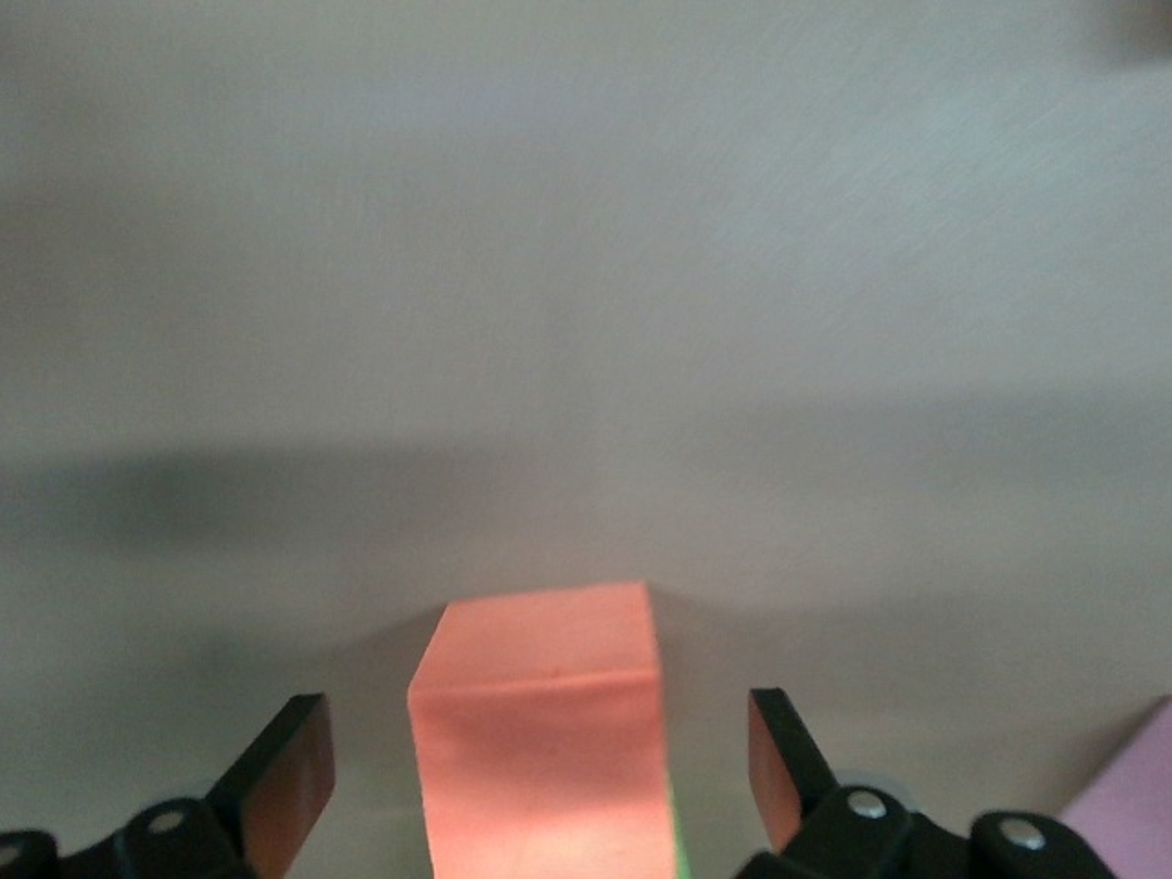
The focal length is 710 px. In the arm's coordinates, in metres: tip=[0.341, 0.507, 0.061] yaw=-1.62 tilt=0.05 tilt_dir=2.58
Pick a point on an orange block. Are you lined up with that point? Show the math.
Orange block: pixel (541, 733)
Spot straight below the gripper: (543, 700)
Offset right in the picture ≈ -0.001 m
Offset up in the picture ≈ -0.007 m
Picture right, in the arm's axes = (cos(yaw), sin(yaw)) = (cos(-1.62), sin(-1.62)) = (-0.049, -0.999)
Picture up, in the arm's axes = (-sin(yaw), cos(yaw)) = (0.999, -0.049)
Move = offset right × picture right + offset up × picture up = -0.001 × (-0.049, -0.999) + (-0.007) × (0.999, -0.049) = (-0.007, 0.001) m
Goal = tip + move = (0.341, 0.507) + (-0.007, 0.001) = (0.334, 0.508) m
Distance to move = √((-0.007)² + 0.001²) = 0.007 m
Lined up (within 0.02 m)? 0.007 < 0.02, so yes
